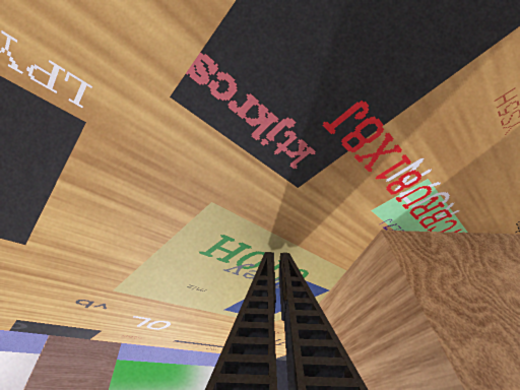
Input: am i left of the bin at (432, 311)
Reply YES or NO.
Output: YES
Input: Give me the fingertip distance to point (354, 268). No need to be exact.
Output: 5 centimetres
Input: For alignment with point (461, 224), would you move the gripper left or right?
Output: right
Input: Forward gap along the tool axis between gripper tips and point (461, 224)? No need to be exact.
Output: 1 centimetre
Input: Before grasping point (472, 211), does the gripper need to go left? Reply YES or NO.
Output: NO
